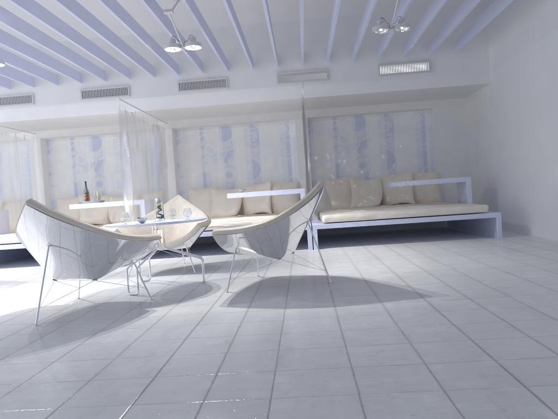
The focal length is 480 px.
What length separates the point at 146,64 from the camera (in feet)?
21.3

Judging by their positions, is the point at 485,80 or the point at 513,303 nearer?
the point at 513,303

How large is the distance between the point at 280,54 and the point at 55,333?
5.10 meters

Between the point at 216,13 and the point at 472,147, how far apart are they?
4.28m

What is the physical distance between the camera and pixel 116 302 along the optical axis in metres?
3.41

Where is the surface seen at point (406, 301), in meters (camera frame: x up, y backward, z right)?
(-0.54, -2.83, 0.75)

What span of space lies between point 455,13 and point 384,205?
9.45 ft

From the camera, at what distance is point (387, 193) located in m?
7.56

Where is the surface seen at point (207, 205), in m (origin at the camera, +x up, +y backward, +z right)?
(0.06, -7.73, -1.15)

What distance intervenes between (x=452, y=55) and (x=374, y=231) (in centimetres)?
281

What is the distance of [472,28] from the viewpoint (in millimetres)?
5914

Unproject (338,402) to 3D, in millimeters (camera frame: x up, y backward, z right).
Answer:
(-617, -1547, 191)

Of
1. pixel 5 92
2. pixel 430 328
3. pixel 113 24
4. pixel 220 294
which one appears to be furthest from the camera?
pixel 5 92

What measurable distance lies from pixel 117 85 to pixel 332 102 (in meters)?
3.11

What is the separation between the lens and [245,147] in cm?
799

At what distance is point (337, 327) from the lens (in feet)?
7.90

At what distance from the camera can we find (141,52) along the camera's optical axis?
6.82 m

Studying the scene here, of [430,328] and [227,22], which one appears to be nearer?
[430,328]

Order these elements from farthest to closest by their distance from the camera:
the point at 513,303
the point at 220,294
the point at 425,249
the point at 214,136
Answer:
the point at 214,136
the point at 425,249
the point at 220,294
the point at 513,303

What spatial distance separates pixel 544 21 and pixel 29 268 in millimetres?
6447

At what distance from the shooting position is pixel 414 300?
285 cm

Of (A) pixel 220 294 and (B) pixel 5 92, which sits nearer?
(A) pixel 220 294

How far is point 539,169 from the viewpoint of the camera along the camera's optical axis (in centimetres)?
540
